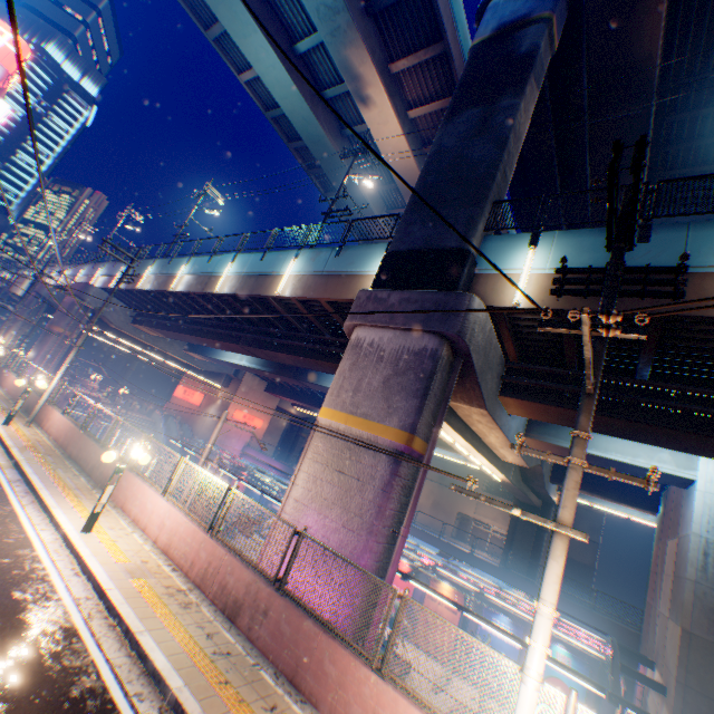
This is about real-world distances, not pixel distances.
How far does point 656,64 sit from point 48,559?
27.2 m

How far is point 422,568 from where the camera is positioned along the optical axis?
644 inches

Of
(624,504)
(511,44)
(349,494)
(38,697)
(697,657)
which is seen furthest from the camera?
(624,504)

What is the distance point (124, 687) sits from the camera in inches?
204

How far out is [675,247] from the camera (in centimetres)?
834

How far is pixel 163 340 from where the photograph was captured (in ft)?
112

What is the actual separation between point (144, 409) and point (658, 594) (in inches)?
1813

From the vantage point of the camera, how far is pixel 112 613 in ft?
21.4

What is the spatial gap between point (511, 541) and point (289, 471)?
2245 cm

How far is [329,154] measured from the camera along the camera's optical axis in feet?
84.1

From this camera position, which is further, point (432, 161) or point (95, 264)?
point (95, 264)

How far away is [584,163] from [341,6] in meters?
15.1

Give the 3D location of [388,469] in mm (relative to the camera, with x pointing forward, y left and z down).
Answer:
(8914, -794, 2800)

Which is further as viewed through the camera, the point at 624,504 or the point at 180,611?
the point at 624,504

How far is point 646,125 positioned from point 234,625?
26.3 metres

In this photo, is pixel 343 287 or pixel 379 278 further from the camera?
pixel 343 287

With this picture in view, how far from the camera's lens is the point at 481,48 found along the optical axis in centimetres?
1488

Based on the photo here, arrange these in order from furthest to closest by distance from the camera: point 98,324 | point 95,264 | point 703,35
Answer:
point 95,264 → point 98,324 → point 703,35

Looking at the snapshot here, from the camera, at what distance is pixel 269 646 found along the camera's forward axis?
22.2 feet

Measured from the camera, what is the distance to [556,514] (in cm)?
486

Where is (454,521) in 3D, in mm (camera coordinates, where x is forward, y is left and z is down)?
(46688, -12766, 21520)

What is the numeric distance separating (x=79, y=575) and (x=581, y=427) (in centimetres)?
983

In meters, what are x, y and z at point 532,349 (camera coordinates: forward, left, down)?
(11.79, -5.80, -0.24)
